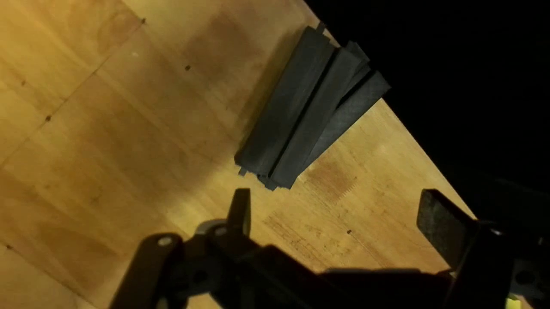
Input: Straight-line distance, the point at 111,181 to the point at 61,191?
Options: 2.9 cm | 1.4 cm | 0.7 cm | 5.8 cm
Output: 5.8 cm
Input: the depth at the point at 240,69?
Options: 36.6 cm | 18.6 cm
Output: 36.6 cm
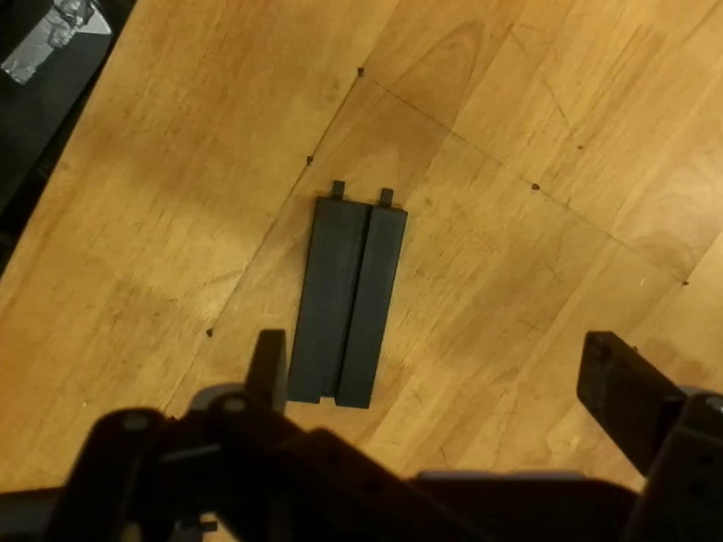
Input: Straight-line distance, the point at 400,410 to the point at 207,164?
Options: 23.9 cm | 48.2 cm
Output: 23.9 cm
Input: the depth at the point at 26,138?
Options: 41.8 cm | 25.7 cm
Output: 41.8 cm
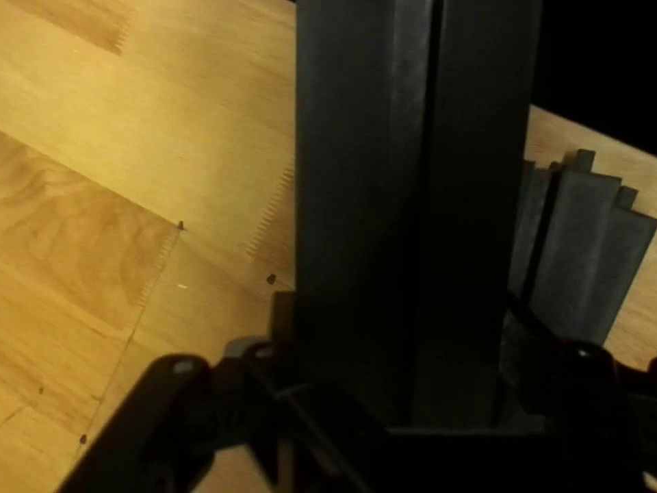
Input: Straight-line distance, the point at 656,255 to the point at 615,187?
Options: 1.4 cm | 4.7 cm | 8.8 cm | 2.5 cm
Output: 4.7 cm
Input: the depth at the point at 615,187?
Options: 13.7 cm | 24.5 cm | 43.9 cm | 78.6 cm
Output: 24.5 cm
